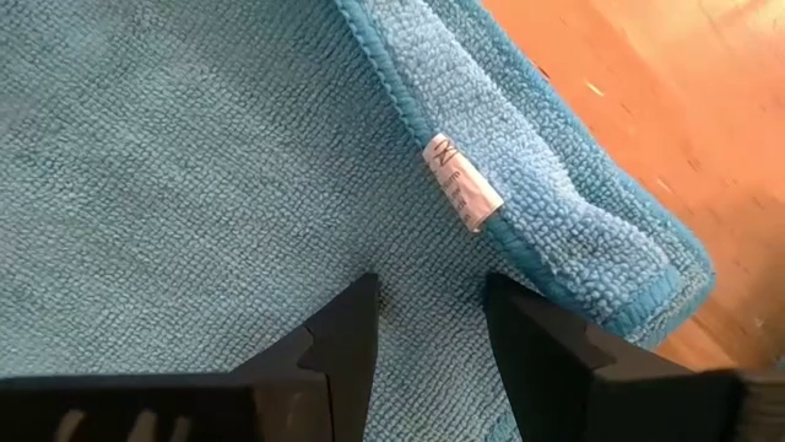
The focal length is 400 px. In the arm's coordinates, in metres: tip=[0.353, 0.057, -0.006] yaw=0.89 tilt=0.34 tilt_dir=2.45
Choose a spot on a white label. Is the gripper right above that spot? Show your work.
White label: at (463, 182)
Where the gripper would land: (439, 289)
Error right in the picture ≈ 0.004 m
Error up in the picture ≈ 0.028 m
Picture right, in the arm's axes = (cos(yaw), sin(yaw)) = (cos(0.89), sin(0.89)) = (0.629, 0.777)
Picture up, in the arm's axes = (-sin(yaw), cos(yaw)) = (-0.777, 0.629)
Move = error right × picture right + error up × picture up = 0.004 × (0.629, 0.777) + 0.028 × (-0.777, 0.629) = (-0.019, 0.021) m
Goal = tip + move = (0.353, 0.057) + (-0.019, 0.021) = (0.334, 0.078) m
Distance to move = √((-0.019)² + 0.021²) = 0.028 m
Lined up (within 0.02 m)? 0.028 ≥ 0.02, so no
